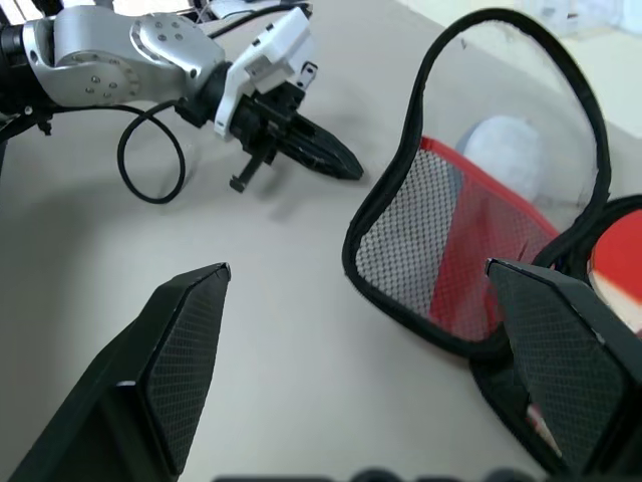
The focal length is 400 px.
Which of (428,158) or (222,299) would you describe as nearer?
(222,299)

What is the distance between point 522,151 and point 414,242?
11.4cm

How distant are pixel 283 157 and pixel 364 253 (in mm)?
170

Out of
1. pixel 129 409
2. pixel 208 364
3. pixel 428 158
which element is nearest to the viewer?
pixel 129 409

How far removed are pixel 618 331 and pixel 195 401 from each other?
0.257 ft

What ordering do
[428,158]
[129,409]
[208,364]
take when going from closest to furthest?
1. [129,409]
2. [208,364]
3. [428,158]

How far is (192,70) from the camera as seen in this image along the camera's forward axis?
11.57 inches

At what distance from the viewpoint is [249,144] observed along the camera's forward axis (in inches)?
12.65

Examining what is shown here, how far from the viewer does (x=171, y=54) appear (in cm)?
28.8

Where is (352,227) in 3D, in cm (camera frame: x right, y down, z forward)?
(2.3, -0.9, 24.6)

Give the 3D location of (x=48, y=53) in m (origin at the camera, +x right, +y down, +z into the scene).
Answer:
(-0.183, -0.129, 0.268)

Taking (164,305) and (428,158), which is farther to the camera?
(428,158)

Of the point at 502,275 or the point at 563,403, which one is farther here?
the point at 502,275

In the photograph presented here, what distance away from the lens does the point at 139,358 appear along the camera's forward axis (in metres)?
0.063

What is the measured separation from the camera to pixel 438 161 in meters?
0.260

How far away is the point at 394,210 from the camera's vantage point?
25.5 cm

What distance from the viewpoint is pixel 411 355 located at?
9.85 inches

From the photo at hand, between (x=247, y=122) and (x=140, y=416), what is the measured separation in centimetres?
27.7

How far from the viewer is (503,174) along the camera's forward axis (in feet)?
0.921

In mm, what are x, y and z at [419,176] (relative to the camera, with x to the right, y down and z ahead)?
(69, -43, 258)

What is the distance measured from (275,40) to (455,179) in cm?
16.0

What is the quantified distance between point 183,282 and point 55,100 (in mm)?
283

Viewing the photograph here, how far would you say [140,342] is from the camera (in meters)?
0.066
